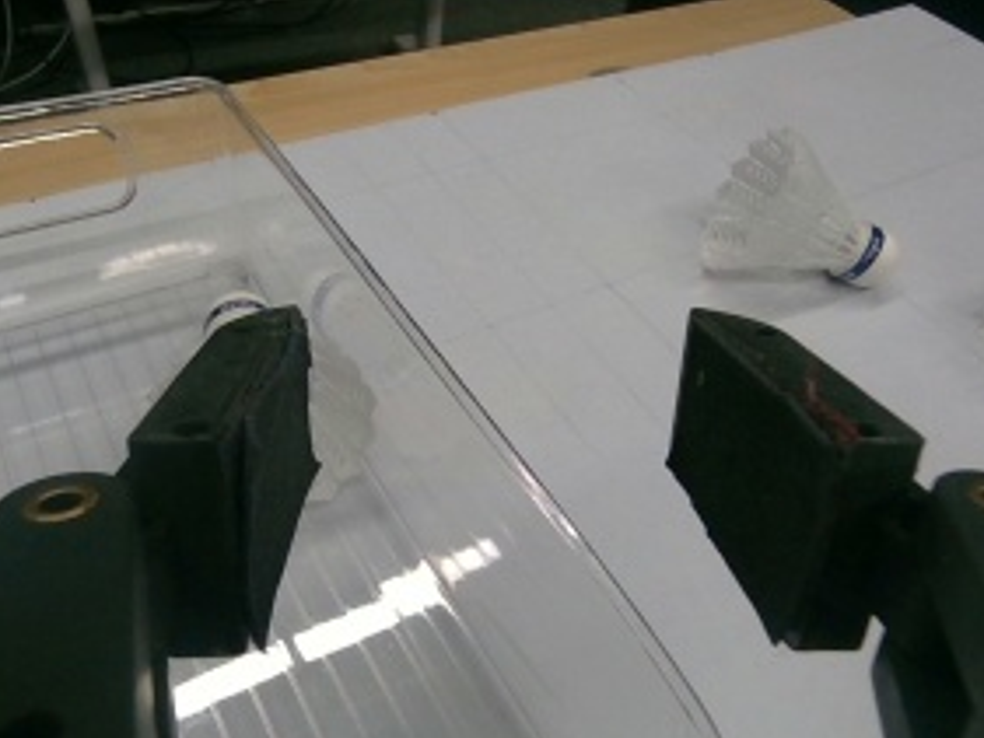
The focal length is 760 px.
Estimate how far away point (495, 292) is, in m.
0.315
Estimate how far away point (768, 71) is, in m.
0.469
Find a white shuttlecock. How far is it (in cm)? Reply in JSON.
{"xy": [782, 225], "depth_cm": 31.0}
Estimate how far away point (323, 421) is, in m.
0.239
